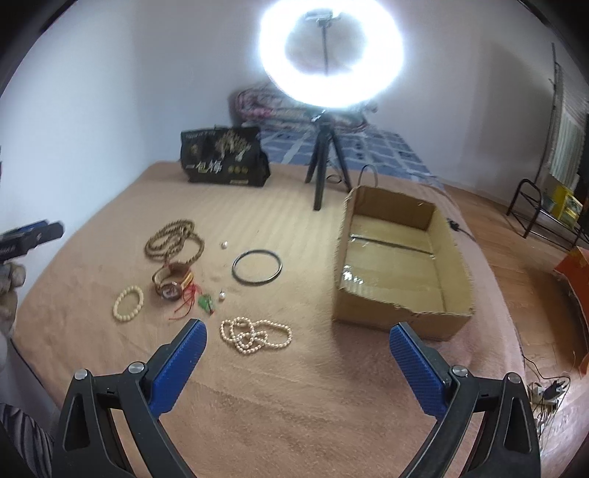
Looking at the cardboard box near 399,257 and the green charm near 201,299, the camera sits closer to the green charm.
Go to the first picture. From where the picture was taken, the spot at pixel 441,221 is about 33.5 cm away.
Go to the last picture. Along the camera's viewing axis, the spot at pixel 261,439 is 15.7 cm out.
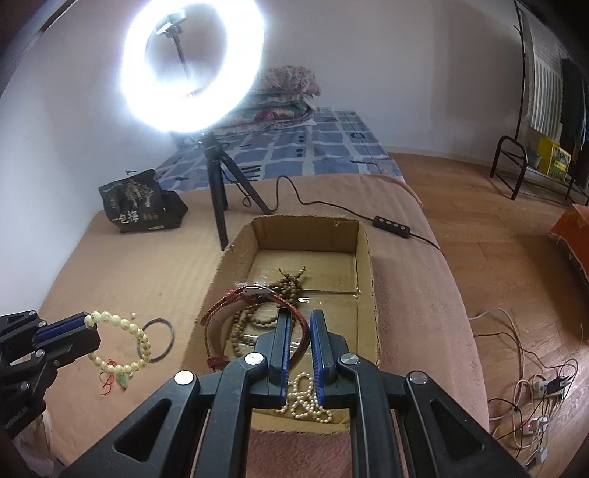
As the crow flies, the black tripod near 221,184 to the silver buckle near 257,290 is 29.6 cm.
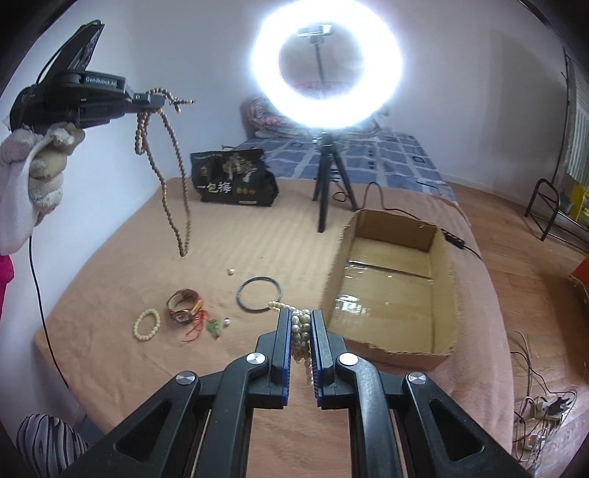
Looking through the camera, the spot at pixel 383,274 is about 35.9 cm away.
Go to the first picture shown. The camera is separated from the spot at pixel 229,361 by 21.7 cm.
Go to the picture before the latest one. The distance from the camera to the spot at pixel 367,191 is 46.7 cm.
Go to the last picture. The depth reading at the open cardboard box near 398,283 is 34.3 cm.
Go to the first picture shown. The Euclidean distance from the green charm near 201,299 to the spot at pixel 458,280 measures 34.3 cm.
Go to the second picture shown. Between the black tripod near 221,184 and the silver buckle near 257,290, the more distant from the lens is the black tripod.
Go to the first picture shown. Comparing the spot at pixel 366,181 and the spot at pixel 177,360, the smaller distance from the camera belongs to the spot at pixel 177,360.
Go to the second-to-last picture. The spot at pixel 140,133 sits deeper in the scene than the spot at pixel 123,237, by 26.6 cm.
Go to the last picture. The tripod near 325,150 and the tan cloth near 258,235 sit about 22.5 cm from each other.
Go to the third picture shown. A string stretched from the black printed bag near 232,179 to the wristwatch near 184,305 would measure 34.2 cm.
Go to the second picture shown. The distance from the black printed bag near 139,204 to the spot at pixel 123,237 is 12.5 cm.
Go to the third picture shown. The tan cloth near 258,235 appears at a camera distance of 46.7 cm.
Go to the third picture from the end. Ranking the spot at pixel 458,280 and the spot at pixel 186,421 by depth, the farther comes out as the spot at pixel 458,280.
